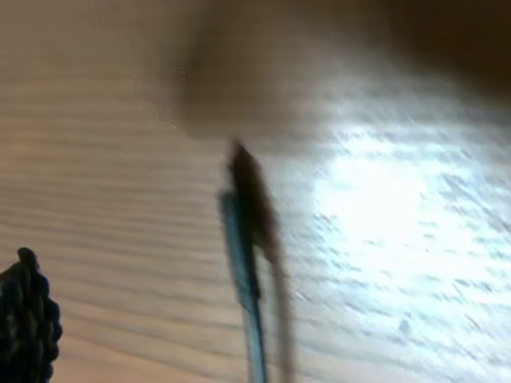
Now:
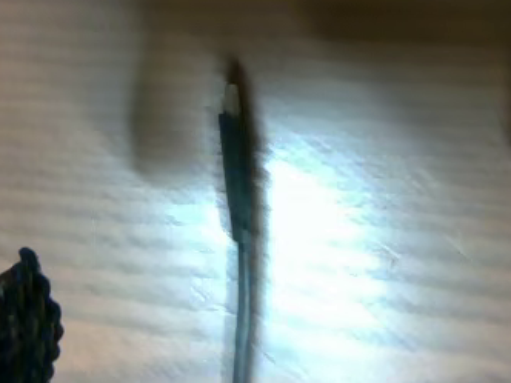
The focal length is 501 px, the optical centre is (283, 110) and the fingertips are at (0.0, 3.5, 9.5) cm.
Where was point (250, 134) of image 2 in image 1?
[259, 209]
